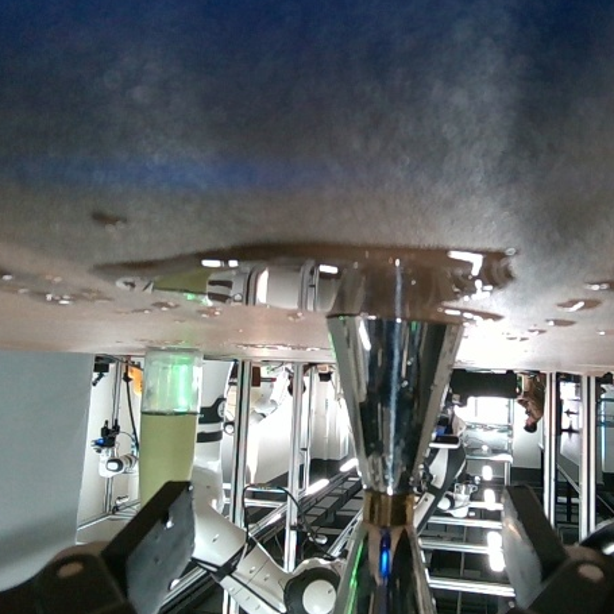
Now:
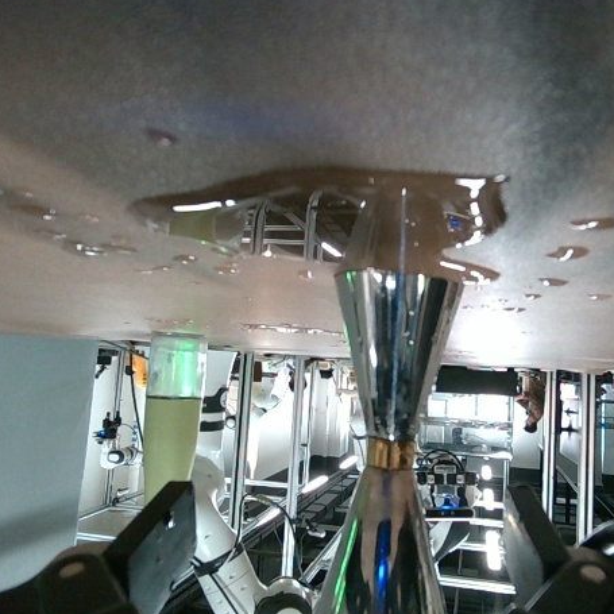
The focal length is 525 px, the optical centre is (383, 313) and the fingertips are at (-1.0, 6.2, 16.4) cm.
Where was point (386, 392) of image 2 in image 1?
[384, 444]
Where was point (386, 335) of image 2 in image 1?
[383, 385]
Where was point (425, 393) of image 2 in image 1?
[424, 443]
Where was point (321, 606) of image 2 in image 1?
out of view
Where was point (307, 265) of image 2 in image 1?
[296, 310]
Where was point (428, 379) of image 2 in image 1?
[427, 428]
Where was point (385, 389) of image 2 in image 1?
[382, 441]
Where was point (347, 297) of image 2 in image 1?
[340, 341]
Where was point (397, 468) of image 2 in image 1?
[396, 523]
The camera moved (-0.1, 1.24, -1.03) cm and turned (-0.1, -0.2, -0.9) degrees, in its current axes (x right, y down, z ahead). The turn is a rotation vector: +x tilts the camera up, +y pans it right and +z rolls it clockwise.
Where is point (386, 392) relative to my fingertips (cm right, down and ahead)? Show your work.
Same point in image 1: (384, 444)
Lens distortion: small
Corrected for the turn = (384, 444) rotated by (0.1, 0.2, 0.9) degrees = (384, 443)
Shift in y = 443 - 392 = 51 px
Pixels from centre = 443 - 313 = 130 px
Depth = (focal length × move down - pixels from centre × move ahead) / shift = (525 × 1.24 - 130 × (-1.03)) / 51 = (651 - (-133.9)) / 51 = 784.9 / 51 = 15.4 cm
Right of the camera = (x - centre x) × depth / focal length = (386 - 383) × 15.4 / 525 = 0.1 cm
Down from the camera = (y - centre y) × depth / focal length = (392 - 313) × 15.4 / 525 = 2.3 cm
From the fingertips = (right, down, depth) - fingertips = (0.1, 2.3, 15.4) - (-1.0, 6.2, 16.4) = (1.1, -3.9, -1.0) cm
Would closing now pinch that exact spot? no
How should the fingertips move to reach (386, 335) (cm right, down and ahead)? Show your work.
Same point in image 1: (383, 385)
Lens distortion: small
Corrected for the turn = (383, 385) rotated by (0.1, 0.2, 0.9) degrees = (384, 384)
Shift in y = 384 - 335 = 49 px
Pixels from centre = 384 - 313 = 71 px
Depth = (focal length × move down - pixels from centre × move ahead) / shift = (525 × 1.24 - 71 × (-1.03)) / 49 = (651 - (-73.13)) / 49 = 724.13 / 49 = 14.8 cm
Right of the camera = (x - centre x) × depth / focal length = (386 - 383) × 14.8 / 525 = 0.1 cm
Down from the camera = (y - centre y) × depth / focal length = (335 - 313) × 14.8 / 525 = 0.6 cm
From the fingertips = (right, down, depth) - fingertips = (0.1, 0.6, 14.8) - (-1.0, 6.2, 16.4) = (1.1, -5.6, -1.6) cm
Would closing now pinch that exact spot? no
